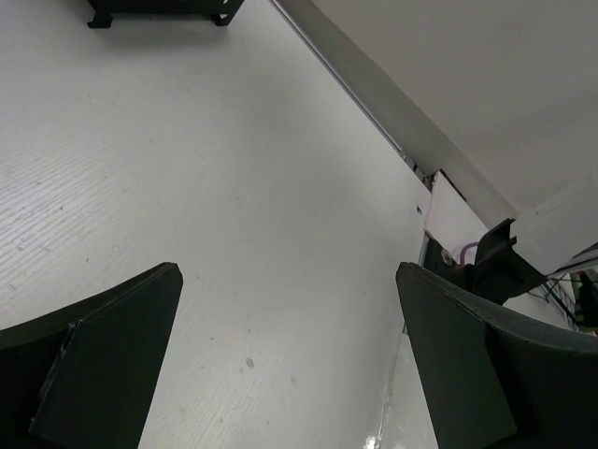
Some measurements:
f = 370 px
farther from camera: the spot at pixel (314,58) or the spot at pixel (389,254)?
the spot at pixel (314,58)

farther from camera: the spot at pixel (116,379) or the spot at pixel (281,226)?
the spot at pixel (281,226)

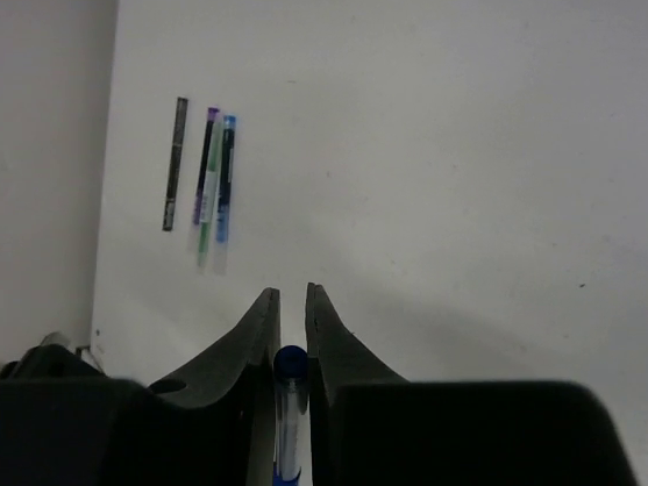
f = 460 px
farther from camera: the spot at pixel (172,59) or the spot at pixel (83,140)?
the spot at pixel (83,140)

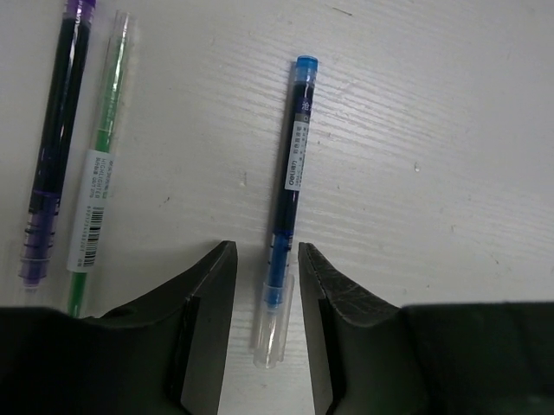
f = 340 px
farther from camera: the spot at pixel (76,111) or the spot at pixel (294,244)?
the spot at pixel (294,244)

